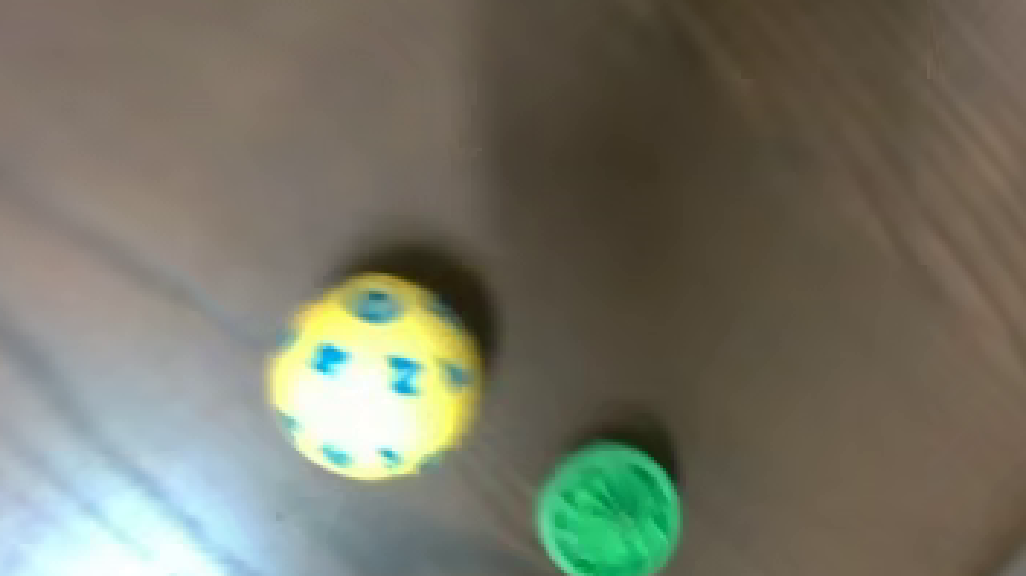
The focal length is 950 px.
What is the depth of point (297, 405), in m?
0.288
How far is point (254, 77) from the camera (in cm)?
32.6
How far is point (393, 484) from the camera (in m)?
0.350
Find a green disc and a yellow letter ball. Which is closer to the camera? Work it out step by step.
Green disc: at (608, 516), depth ~ 34.2 cm
Yellow letter ball: at (376, 370), depth ~ 28.1 cm
Depths: 28.1 < 34.2
Closer to the camera: yellow letter ball
